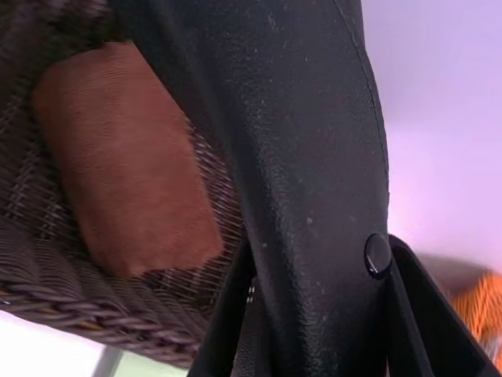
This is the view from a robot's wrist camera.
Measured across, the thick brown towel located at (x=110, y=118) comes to 7.9 cm.
